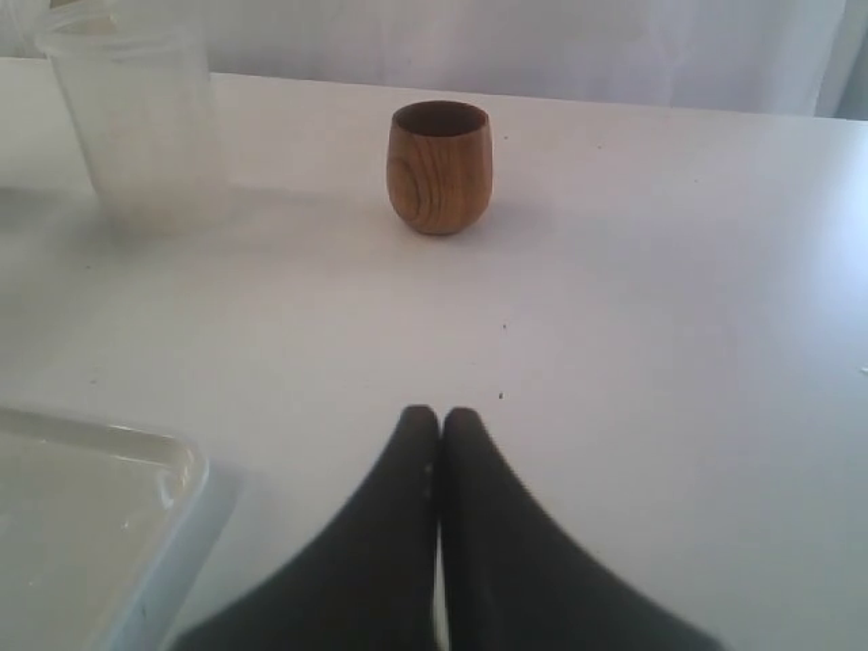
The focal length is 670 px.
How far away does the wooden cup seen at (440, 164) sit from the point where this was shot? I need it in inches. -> 18.5 inches
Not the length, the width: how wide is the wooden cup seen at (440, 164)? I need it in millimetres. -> 77 millimetres
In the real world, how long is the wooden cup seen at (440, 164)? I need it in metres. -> 0.108 metres
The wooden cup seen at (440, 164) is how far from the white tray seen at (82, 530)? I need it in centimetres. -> 30.6 centimetres
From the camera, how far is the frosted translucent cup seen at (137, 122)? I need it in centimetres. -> 46.6 centimetres
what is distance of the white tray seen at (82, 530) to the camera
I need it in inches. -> 11.7 inches
